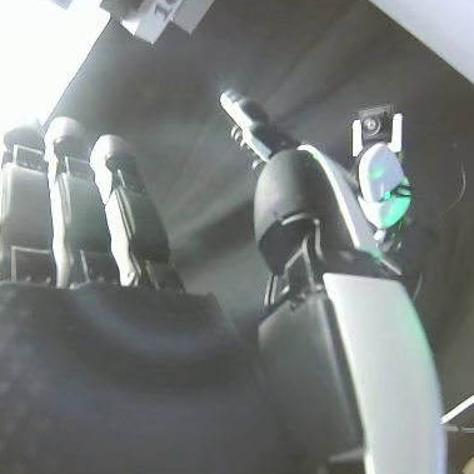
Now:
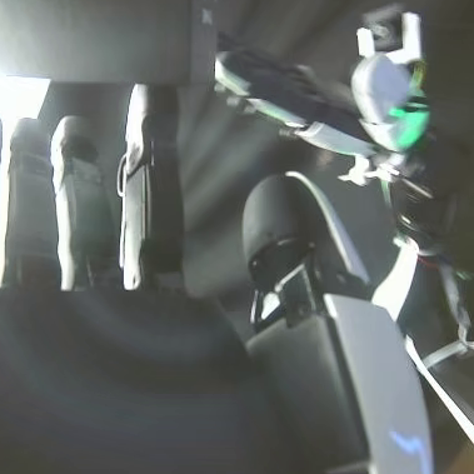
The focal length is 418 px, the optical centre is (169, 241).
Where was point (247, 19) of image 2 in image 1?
[247, 85]
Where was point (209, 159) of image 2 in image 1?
[190, 206]
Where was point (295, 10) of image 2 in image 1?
[292, 86]
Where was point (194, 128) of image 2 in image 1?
[181, 174]
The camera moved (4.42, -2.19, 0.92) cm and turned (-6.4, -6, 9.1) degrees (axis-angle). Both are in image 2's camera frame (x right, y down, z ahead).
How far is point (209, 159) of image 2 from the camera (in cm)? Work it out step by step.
In image 1: (190, 206)
Lens distortion: small
Without the rotation = (190, 206) rotated by (6.4, 6, -9.1) degrees = (225, 151)
Shift in x = 225 − 209 = 16 px
Pixels from centre = 225 − 169 = 56 px
Depth = (focal length × move right − pixels from centre × move ahead) ÷ shift = (418 × 4.42 − 56 × 0.92) ÷ 16 = (1847.56 − 51.52) ÷ 16 = 1796.04 ÷ 16 = 112.3 cm
